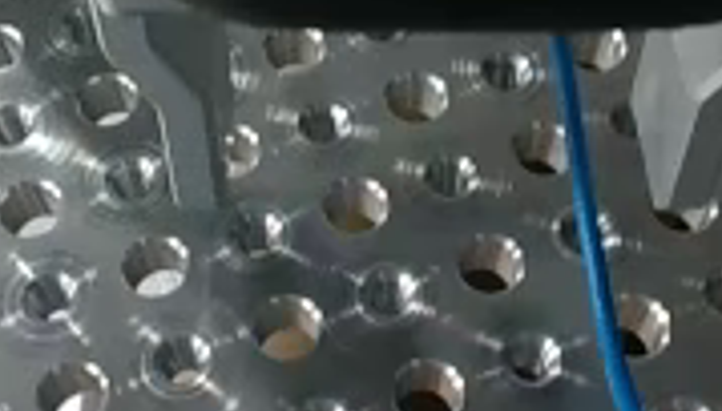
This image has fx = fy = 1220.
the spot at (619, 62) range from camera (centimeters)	18.0
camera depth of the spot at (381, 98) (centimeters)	17.7
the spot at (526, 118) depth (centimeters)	17.6
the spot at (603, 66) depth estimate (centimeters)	18.0
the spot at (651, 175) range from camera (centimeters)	16.7
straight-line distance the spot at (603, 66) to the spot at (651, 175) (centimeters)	2.1
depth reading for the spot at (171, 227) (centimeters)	16.7
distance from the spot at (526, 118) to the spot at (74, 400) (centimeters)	7.3
